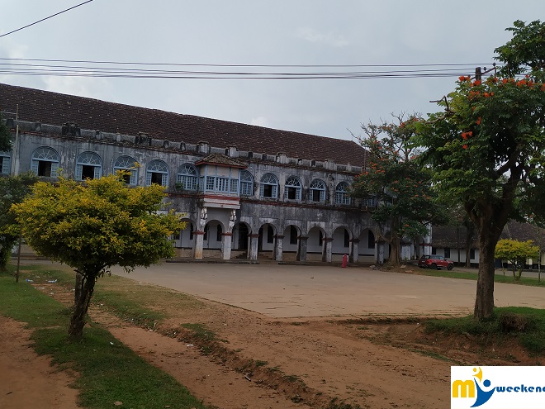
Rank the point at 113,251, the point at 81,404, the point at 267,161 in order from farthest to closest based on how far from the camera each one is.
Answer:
the point at 267,161, the point at 113,251, the point at 81,404

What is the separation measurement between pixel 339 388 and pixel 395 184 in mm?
27580

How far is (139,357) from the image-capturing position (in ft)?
23.7

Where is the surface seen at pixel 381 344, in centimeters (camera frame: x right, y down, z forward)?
(196, 250, 916)

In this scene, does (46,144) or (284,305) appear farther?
(46,144)

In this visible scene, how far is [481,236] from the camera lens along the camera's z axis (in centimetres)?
990

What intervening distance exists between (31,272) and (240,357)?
14.2 m

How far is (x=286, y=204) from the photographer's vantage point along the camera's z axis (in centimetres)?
3567

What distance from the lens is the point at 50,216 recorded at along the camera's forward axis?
23.4 feet

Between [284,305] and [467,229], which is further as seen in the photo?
[467,229]

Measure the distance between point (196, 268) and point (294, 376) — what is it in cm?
2080

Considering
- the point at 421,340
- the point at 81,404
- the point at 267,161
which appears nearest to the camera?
the point at 81,404

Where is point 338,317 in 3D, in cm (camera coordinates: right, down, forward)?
(147, 253, 1142)

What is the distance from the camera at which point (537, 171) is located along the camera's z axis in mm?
8209

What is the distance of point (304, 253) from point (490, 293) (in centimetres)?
2696

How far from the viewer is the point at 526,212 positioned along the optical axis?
939 cm

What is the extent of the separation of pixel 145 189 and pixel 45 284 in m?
9.33

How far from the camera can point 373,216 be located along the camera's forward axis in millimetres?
34669

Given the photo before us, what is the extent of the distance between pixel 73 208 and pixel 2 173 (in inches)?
925

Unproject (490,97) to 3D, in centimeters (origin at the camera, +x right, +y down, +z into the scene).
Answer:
(368, -182, 857)

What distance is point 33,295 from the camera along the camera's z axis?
12.5m

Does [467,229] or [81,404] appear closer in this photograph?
[81,404]

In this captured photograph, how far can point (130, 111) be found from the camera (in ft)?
111
